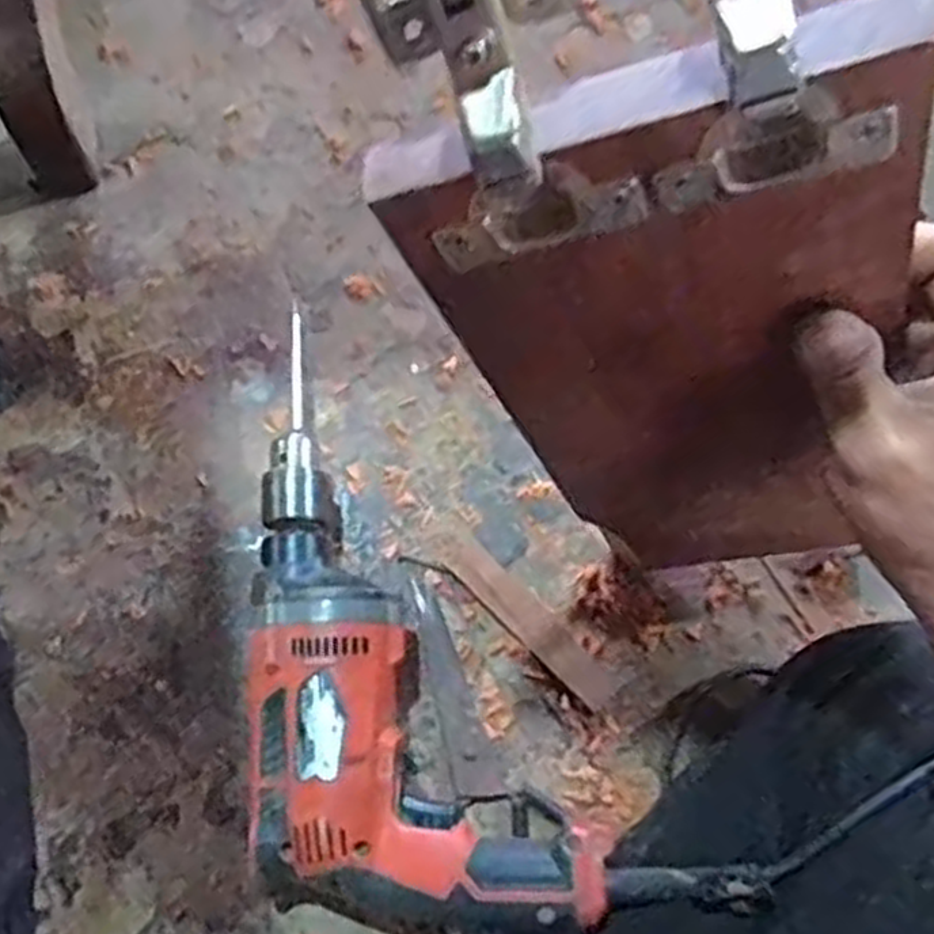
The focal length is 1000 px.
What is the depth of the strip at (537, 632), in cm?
62.6
